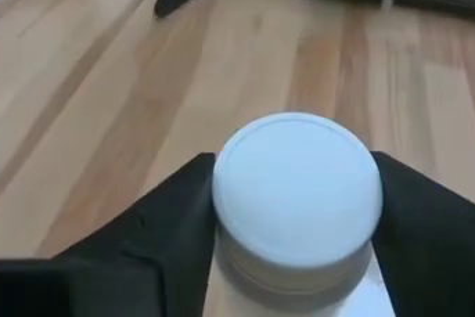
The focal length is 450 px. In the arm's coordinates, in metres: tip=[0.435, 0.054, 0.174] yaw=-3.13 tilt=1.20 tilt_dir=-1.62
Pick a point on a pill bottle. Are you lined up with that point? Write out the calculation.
Pill bottle: at (297, 184)
Spot straight below the gripper: (290, 169)
Gap right in the image ≈ -0.002 m
Gap up in the image ≈ -0.014 m
Image right, in the arm's axes = (cos(yaw), sin(yaw)) = (cos(-3.13), sin(-3.13)) = (-1.000, -0.012)
Image up, in the arm's axes = (-sin(yaw), cos(yaw)) = (0.012, -1.000)
Move = gap right * image right + gap up * image up = -0.002 * (-1.000, -0.012) + (-0.014) * (0.012, -1.000) = (0.002, 0.014) m
Target = tip + move = (0.435, 0.054) + (0.002, 0.014) = (0.437, 0.068) m
Distance to move = sqrt(0.002^2 + 0.014^2) = 0.014 m
Lined up (within 0.02 m)? 0.014 < 0.02, so yes
